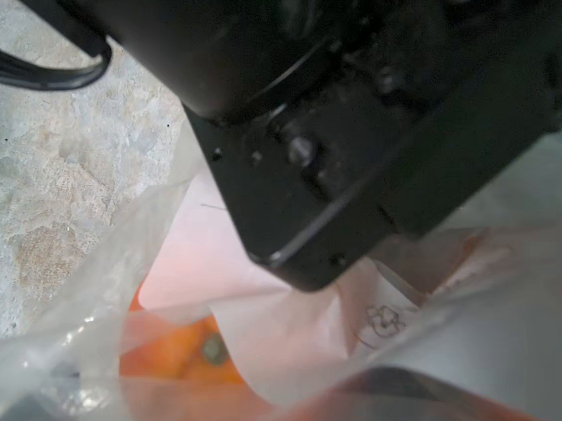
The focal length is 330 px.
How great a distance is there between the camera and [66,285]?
160 millimetres

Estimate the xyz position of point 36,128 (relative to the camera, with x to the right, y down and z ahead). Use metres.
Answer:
(-0.167, -0.052, 0.199)

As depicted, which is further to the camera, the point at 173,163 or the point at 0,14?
the point at 0,14

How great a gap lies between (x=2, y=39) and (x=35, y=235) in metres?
0.187

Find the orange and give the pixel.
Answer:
(174, 357)

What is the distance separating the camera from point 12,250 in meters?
0.171

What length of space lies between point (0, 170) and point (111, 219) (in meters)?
0.100

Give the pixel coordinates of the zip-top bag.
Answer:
[40, 387]

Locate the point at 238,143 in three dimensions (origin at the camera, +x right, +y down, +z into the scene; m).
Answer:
(-0.009, -0.012, 0.065)

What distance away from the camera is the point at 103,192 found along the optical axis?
0.580 ft

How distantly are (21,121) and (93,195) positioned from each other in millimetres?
94

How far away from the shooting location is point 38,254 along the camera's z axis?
0.168 metres

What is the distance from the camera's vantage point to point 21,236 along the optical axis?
17.4 centimetres

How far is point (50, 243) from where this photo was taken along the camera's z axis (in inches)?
6.68

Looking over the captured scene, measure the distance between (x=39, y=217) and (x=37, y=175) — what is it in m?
0.029

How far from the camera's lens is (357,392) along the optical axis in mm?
85

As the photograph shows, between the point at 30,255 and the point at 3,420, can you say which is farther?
the point at 30,255

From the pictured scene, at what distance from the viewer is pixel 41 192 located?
7.16 inches

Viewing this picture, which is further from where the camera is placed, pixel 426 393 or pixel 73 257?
pixel 73 257
